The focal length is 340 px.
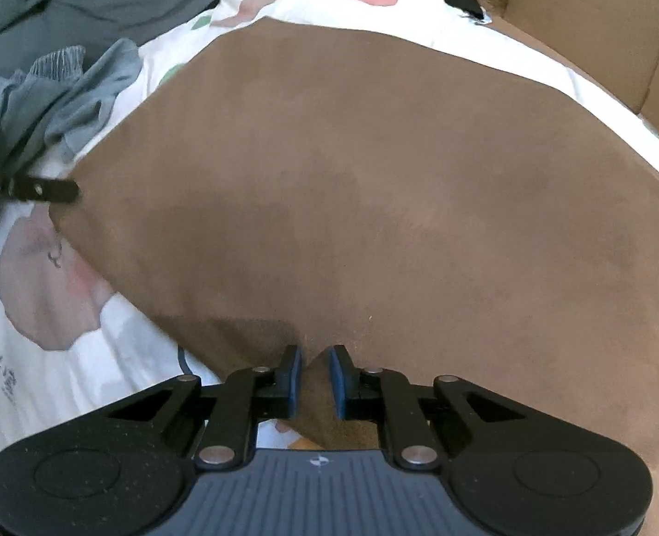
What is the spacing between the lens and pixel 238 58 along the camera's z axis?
29.5 centimetres

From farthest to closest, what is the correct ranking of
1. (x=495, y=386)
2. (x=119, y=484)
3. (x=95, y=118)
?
(x=95, y=118) → (x=495, y=386) → (x=119, y=484)

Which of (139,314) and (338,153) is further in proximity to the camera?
(338,153)

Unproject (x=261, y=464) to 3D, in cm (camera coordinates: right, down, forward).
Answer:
(-1.2, 3.4, 5.3)

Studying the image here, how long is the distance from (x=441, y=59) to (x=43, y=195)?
35.5cm

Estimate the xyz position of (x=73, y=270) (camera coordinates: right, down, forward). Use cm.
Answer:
(-20.1, 0.0, 21.6)

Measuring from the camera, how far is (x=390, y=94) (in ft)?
0.83

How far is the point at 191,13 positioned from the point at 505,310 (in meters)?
0.61

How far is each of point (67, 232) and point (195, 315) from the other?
6.02 inches

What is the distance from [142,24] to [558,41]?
0.66 m

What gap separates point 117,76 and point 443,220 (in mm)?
436

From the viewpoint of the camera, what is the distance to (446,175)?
21.0 cm

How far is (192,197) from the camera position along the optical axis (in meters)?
0.22

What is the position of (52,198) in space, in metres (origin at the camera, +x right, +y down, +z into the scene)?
(-0.206, -0.054, 0.192)

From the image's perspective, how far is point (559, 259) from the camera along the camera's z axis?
17.2cm

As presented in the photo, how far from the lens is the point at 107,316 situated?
0.19 m

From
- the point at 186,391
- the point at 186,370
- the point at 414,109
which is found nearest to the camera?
the point at 186,391

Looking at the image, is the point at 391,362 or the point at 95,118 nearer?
the point at 391,362

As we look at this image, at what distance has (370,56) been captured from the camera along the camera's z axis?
0.918 feet

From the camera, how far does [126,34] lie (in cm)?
39.3

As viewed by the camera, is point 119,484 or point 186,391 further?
point 186,391

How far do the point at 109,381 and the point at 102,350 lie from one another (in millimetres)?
22

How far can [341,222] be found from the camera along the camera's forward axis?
19.9 cm
